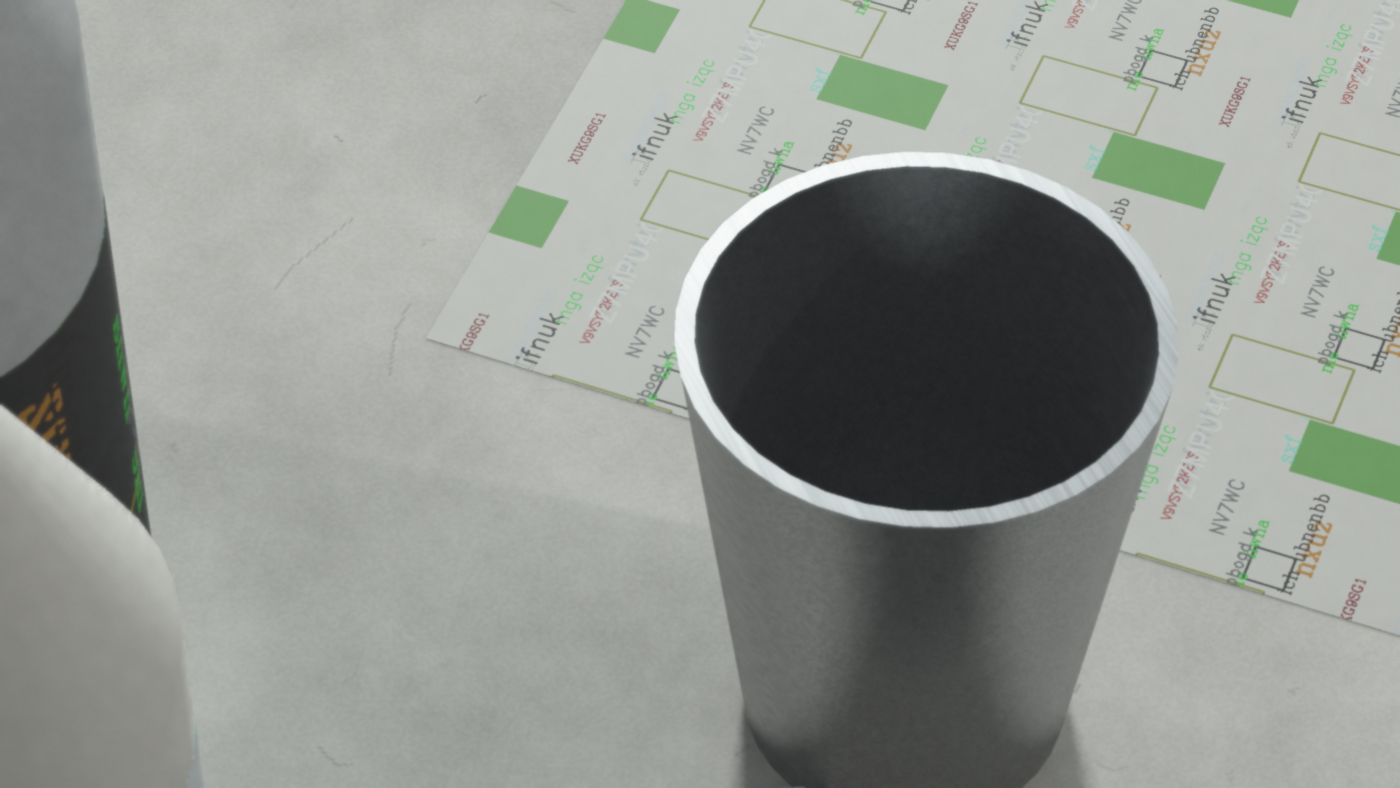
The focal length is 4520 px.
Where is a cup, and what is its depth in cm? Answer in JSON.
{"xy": [919, 402], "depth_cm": 75.9}
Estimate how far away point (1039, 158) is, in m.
0.855
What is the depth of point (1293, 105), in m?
0.865
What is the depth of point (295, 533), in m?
0.795
